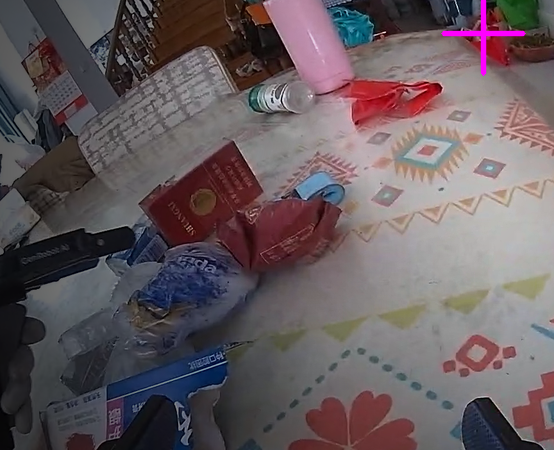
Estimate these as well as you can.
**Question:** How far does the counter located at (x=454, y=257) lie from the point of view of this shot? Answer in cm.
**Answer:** 18.6

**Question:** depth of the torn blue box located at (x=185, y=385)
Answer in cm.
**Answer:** 15.0

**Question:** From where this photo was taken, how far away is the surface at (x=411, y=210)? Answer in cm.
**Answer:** 23.2

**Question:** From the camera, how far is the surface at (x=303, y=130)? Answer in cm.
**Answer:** 41.7

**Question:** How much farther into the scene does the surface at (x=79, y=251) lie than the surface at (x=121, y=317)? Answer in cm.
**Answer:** 5.4

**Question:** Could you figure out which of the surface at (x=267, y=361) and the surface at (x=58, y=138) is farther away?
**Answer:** surface at (x=58, y=138)

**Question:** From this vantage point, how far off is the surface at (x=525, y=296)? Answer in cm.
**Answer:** 14.8

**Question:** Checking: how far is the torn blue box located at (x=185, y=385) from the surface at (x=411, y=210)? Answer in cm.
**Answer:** 16.4

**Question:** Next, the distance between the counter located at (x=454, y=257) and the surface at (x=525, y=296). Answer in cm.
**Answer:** 4.5

